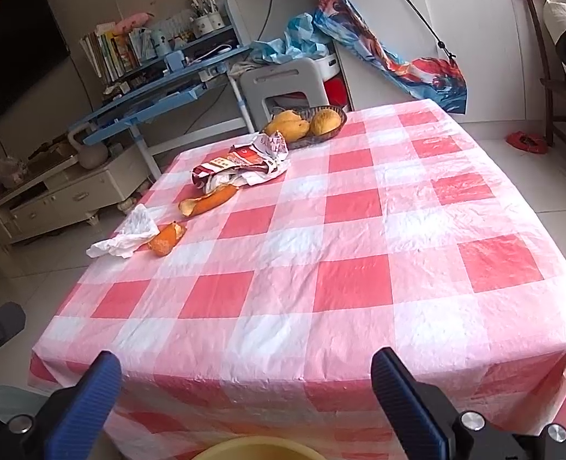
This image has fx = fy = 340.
**Is the camera more than 1100mm away from the spot at (29, 162)? Write 1 for yes and 0 for no.**
1

**How far is the spot at (253, 216) from the spot at (29, 162)? Answer in mm. A rough figure will do. Leave out the unit.**
2215

**From where this photo was taken, how far away is the spot at (503, 347)? Answer in mm. A rough figure will do. Leave out the unit.**
153

**What's the depth to the spot at (160, 138)? Answer in mm. A rough figure will do. Leave out the unit.**
1693

**Let me know the depth of the spot at (253, 216). Answer in mm. A rough figure will do. Leave out the unit.**
360

**What's the range from the camera to the spot at (353, 64)? Answer in mm. A rough figure will do. Leave out the unit.**
1164

**Estimate depth: the spot at (311, 457). Answer in mm. A rough figure will do. Leave out the unit.**
275

